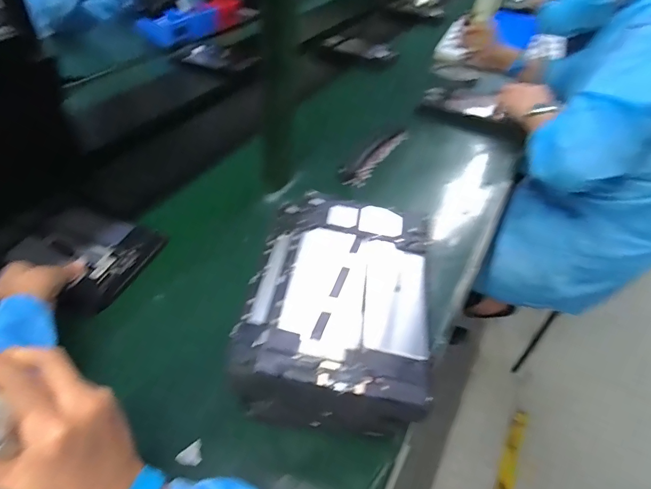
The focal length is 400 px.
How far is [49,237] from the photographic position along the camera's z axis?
0.574m

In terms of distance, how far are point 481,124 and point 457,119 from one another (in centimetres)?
5.5

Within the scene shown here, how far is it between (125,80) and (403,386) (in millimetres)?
1102

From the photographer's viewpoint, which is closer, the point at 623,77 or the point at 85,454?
the point at 85,454

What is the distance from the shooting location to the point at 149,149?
0.922 metres

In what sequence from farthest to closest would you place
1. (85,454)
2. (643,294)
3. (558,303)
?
(643,294), (558,303), (85,454)

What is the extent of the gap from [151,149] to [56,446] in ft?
2.702

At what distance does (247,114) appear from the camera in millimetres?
1012

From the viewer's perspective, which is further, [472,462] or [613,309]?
[613,309]

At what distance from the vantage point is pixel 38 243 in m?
0.569

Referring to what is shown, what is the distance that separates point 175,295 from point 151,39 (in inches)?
39.30

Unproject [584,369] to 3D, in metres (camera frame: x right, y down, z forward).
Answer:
(0.865, 0.423, 1.442)

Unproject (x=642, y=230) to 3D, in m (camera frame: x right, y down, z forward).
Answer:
(0.582, -0.025, 0.799)

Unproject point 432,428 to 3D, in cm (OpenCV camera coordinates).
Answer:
(33.0, 57.8, 129.7)

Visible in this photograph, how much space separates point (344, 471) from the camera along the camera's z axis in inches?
15.56

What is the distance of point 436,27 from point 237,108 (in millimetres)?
1087

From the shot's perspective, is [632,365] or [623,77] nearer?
[623,77]

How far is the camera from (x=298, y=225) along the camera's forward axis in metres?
0.457

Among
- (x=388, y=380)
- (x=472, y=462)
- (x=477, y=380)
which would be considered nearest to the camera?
(x=388, y=380)

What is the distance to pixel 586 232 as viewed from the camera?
843mm

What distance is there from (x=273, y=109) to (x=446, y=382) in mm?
1023

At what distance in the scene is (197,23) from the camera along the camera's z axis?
1.249m

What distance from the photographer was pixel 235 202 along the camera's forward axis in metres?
0.646
